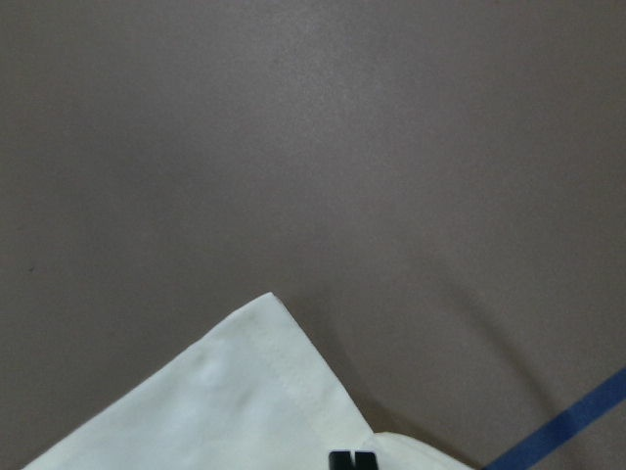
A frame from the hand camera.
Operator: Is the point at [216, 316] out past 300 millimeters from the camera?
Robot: No
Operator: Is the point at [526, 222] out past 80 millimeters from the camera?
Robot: Yes
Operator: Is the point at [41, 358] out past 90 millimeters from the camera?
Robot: Yes
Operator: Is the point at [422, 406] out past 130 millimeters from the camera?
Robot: Yes
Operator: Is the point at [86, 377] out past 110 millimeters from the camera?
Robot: Yes
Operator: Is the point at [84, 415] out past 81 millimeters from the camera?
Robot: Yes
